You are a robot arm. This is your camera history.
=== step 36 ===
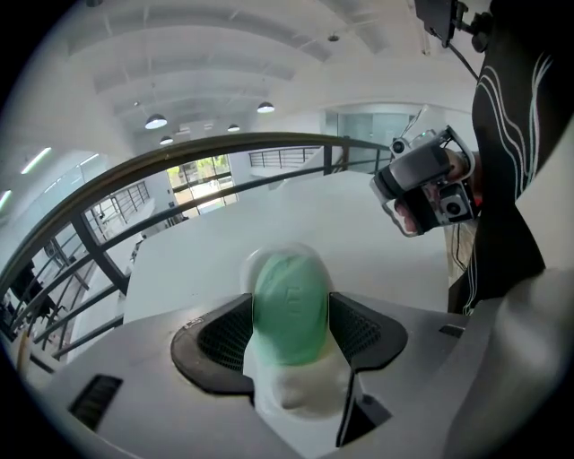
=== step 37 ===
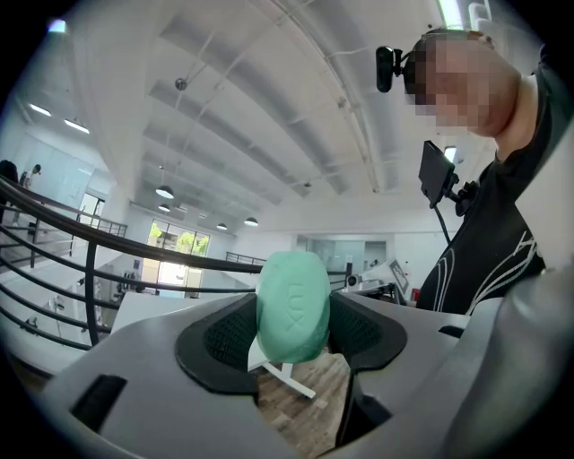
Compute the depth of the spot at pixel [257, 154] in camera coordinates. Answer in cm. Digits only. 373.6
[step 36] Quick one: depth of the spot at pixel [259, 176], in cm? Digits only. 818.1
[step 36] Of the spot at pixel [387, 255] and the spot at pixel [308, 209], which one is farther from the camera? spot at pixel [308, 209]
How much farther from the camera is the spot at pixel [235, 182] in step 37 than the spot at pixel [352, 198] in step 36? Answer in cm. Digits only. 437.8
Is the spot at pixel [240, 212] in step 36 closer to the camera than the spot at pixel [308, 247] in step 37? yes
